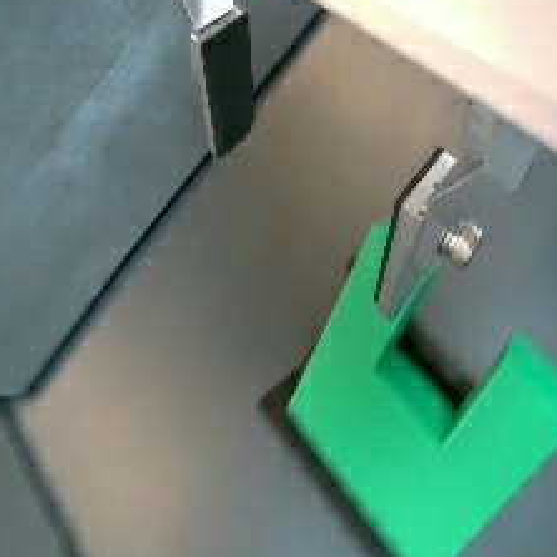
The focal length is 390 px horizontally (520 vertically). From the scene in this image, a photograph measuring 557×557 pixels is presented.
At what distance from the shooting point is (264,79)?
336 mm

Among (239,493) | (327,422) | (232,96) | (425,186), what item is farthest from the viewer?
(239,493)

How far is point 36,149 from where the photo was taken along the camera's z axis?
11.05 inches

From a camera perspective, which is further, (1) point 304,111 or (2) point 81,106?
(1) point 304,111

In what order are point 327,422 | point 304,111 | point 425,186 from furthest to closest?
point 304,111
point 327,422
point 425,186

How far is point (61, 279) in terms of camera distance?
11.68 inches

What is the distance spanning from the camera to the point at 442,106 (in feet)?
0.97

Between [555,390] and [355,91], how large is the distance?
0.726 feet

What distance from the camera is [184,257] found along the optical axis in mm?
309

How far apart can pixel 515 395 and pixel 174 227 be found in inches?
9.91

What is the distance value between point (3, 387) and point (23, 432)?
3.0 centimetres

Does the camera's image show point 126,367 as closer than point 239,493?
No

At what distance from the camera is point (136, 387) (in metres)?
0.29

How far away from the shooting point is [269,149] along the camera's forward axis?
0.32m

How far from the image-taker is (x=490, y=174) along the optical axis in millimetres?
92

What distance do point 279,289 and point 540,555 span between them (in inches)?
7.74

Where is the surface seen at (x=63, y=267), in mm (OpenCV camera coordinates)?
(-162, -6, 296)

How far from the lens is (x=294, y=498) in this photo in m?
0.25

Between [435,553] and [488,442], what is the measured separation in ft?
0.18

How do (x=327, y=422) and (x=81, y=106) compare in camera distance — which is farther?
(x=81, y=106)

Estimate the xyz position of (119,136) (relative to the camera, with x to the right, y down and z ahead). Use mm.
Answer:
(-120, -80, 297)

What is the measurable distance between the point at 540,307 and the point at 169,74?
0.29m

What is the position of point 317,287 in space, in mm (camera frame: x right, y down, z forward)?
(28, 5, 280)
